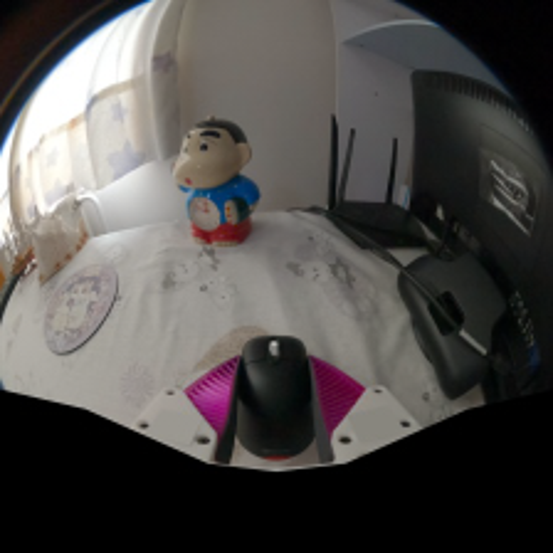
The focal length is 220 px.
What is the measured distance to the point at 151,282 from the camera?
0.309 metres

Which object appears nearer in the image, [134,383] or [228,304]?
[134,383]

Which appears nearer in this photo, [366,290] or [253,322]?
[253,322]

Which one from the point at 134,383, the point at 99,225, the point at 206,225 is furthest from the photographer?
the point at 99,225

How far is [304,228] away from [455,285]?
30.2 cm

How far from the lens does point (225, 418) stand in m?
0.076

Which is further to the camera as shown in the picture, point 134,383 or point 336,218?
point 336,218

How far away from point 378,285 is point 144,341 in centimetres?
34.8

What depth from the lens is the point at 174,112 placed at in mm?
404

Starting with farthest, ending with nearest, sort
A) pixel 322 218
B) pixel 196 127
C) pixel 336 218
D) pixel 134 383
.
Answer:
pixel 322 218 > pixel 336 218 > pixel 196 127 > pixel 134 383

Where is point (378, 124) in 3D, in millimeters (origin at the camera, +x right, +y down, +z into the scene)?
(313, -462, 480)

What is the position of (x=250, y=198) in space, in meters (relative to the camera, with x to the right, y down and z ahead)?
(-0.043, -0.126, 0.339)

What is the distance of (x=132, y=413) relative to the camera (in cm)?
15.7

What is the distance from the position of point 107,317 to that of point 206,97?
24.40 inches

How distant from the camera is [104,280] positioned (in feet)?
1.011

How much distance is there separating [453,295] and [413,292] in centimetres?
6.2

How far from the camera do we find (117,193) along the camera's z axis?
0.570 m

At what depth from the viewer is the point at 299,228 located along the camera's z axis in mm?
427

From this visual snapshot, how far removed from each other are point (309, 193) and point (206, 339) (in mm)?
591

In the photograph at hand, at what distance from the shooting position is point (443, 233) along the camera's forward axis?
27.5cm

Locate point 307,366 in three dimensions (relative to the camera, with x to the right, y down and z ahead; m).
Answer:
(0.020, 0.061, 0.135)

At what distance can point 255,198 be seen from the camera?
1.129 ft

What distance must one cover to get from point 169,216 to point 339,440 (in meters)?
0.779
